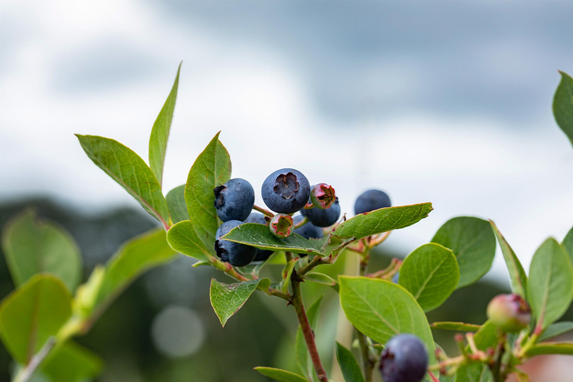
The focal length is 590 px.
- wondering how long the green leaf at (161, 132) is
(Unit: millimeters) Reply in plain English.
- Roughly 45 millimetres at its longest.
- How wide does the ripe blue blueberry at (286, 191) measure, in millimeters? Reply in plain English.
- Somewhere near 16 millimetres.
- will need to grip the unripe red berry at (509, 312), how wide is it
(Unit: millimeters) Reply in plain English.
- roughly 12 millimetres
